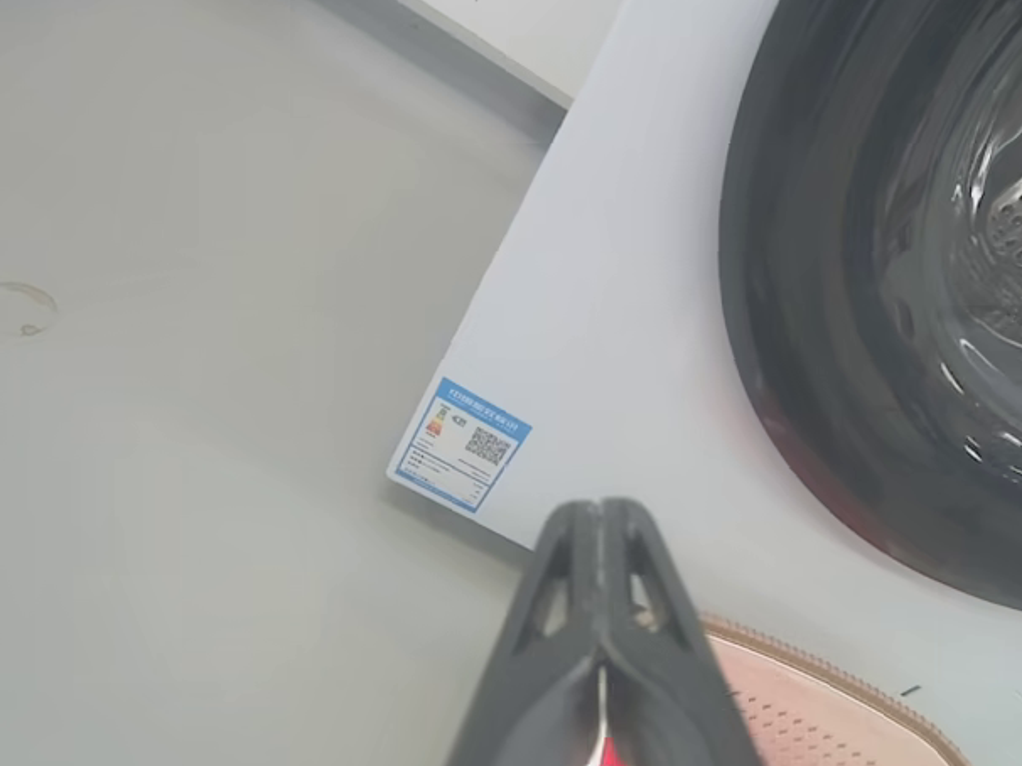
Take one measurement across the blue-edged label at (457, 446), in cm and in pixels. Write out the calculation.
True size ≈ 6.9 cm
Endpoints: (417, 424), (501, 471)
Size in the image = √((501 − 417)² + (471 − 424)²) = 96 px
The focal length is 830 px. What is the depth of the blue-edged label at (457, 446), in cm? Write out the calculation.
Depth = focal length × true size ÷ size in the image = 830 × 6.9 ÷ 96 = 59.7 cm
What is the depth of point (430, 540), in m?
0.66
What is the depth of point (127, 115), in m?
0.80
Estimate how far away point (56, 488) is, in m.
0.54
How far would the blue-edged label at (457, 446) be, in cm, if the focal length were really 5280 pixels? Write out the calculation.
Depth = focal length × true size ÷ size in the image = 5280 × 6.9 ÷ 96 = 379.5 cm
